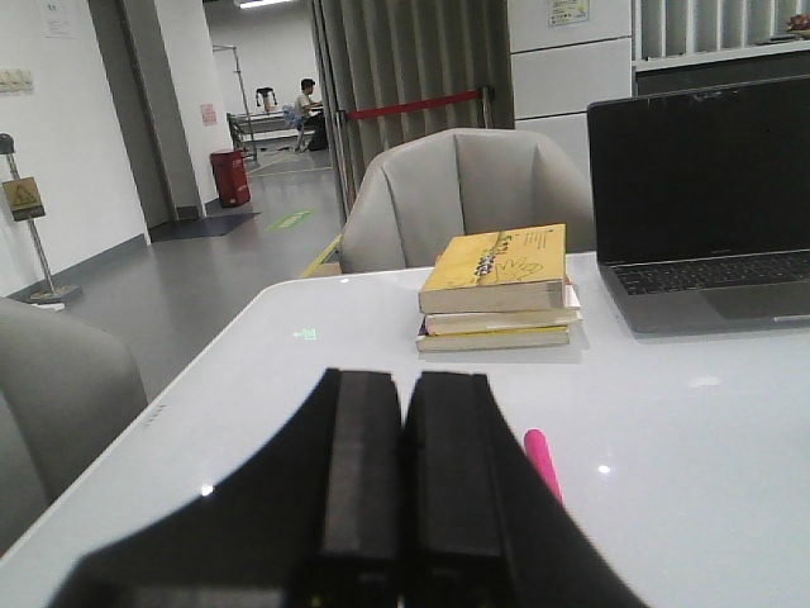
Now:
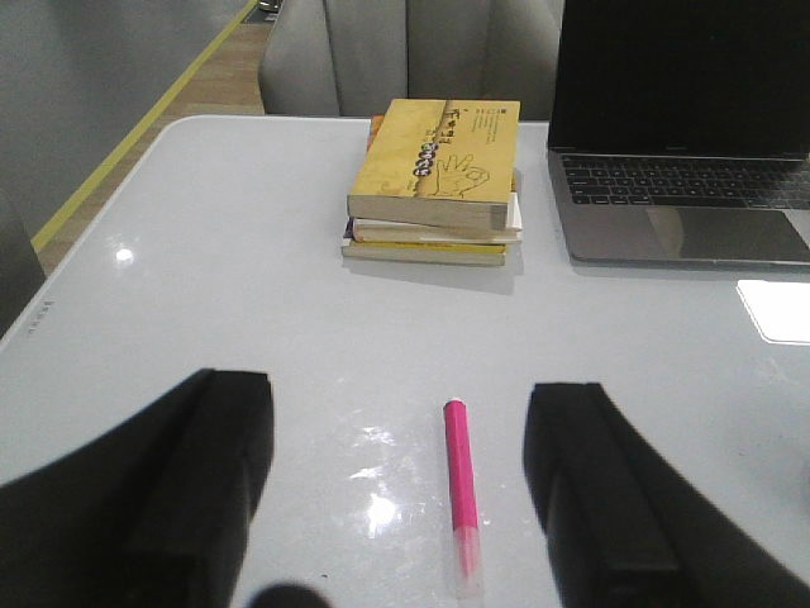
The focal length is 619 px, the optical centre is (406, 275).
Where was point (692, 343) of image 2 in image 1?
[768, 379]
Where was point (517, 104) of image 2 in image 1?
[562, 226]
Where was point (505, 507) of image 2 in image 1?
[597, 511]
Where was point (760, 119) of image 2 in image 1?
[792, 215]
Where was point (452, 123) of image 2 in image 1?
[506, 243]
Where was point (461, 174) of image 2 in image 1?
[517, 269]
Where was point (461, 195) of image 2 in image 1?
[518, 280]
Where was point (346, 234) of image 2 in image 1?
[420, 333]
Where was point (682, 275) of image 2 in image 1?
[747, 334]
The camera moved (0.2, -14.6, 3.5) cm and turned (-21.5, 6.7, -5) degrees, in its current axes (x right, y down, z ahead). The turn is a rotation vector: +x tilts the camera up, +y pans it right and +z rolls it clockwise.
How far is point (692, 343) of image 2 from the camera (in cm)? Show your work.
Same point in image 1: (768, 379)
Lens distortion: small
Without the rotation = (768, 379) rotated by (21.5, -6.7, 5) degrees = (676, 171)
Parallax in y = 171 - 343 = -172 px
Pixels from centre = 171 - 275 = -104 px
Depth = (focal length * move down - pixels from centre * move ahead) / parallax = (619 * (-14.6) - (-104) * 3.5) / (-172) = (-9037.4 - (-364)) / (-172) = -8673.4 / (-172) = 50.4 cm
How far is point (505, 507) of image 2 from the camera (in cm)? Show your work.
Same point in image 1: (597, 511)
Lens distortion: small
Without the rotation = (597, 511) rotated by (21.5, -6.7, 5) degrees = (500, 276)
Parallax in y = 276 - 507 = -231 px
Pixels from centre = 276 - 275 = 1 px
Depth = (focal length * move down - pixels from centre * move ahead) / parallax = (619 * (-14.6) - 1 * 3.5) / (-231) = (-9037.4 - 3.5) / (-231) = -9040.9 / (-231) = 39.1 cm
